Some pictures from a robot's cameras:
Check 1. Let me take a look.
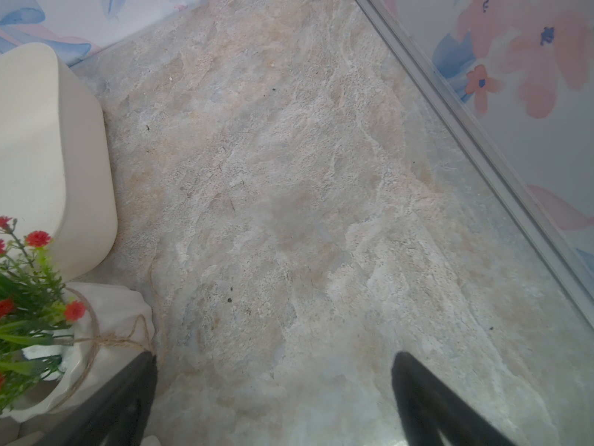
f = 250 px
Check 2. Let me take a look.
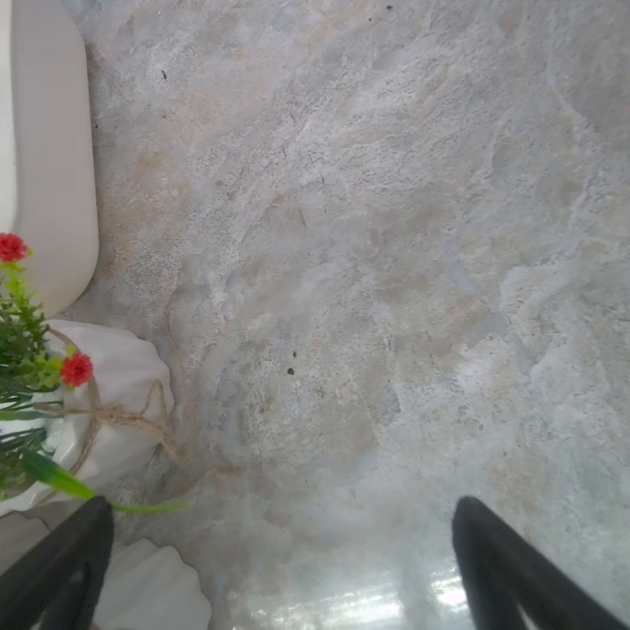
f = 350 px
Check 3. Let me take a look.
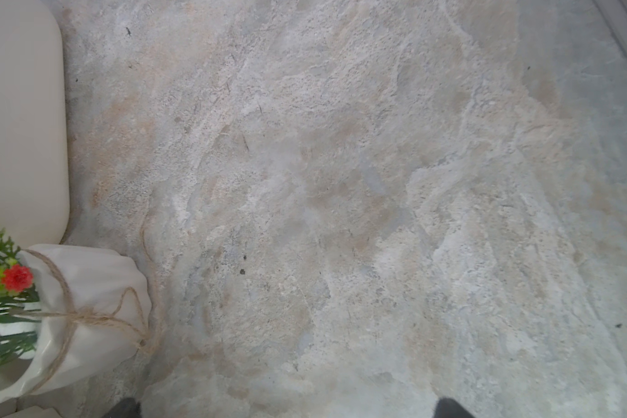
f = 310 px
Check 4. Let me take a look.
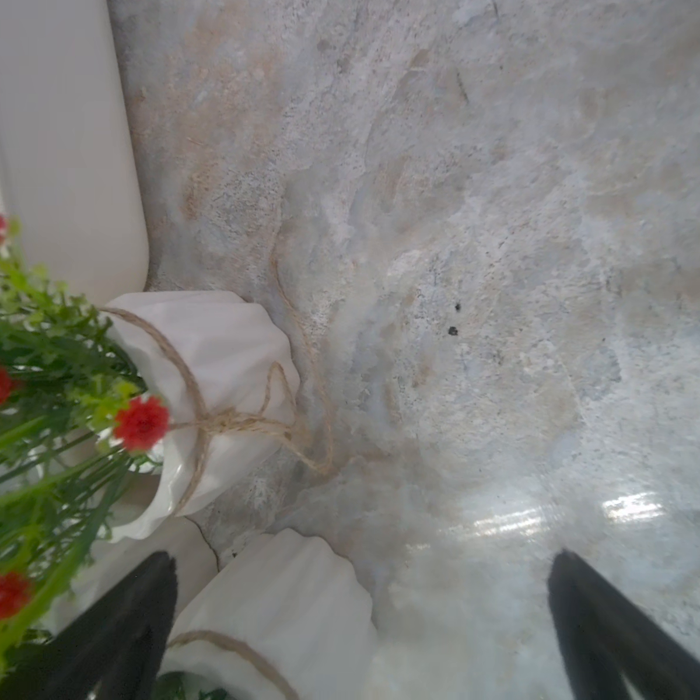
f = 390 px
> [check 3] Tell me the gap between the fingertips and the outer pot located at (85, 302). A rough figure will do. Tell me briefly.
The outer pot located at (85, 302) is 177 mm away.
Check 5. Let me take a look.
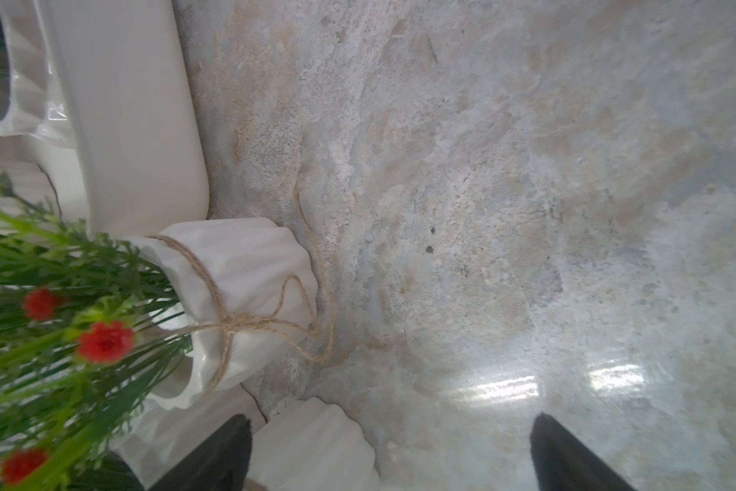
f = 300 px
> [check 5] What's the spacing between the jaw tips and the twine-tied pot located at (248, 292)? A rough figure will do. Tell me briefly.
109 mm from the fingertips.
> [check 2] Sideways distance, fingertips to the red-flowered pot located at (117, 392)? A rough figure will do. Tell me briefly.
About 96 mm to the left, I think.
